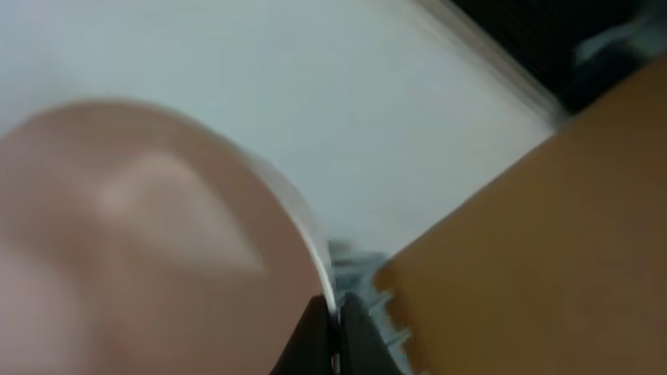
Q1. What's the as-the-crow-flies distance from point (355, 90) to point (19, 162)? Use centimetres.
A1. Roughly 29.4 cm

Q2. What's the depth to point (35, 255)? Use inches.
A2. Roughly 4.9 in

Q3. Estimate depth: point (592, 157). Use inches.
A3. Roughly 20.5 in

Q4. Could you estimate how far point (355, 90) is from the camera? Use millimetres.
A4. Roughly 371 mm

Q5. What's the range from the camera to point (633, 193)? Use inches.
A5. Roughly 18.9 in

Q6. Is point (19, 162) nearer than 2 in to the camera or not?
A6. No

